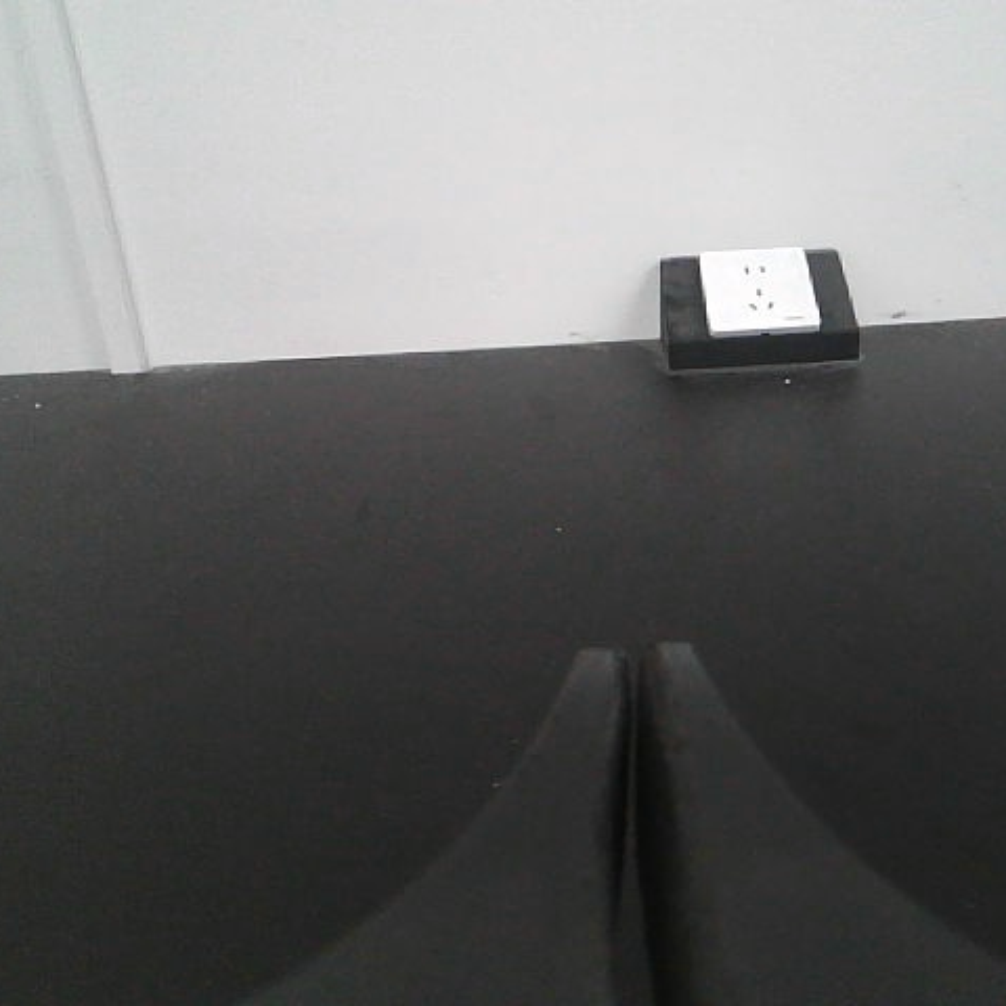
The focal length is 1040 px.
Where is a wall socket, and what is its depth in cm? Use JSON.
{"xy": [755, 288], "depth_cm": 80.9}
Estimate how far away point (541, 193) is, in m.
0.82
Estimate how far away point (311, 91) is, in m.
0.77
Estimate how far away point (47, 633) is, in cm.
45.7
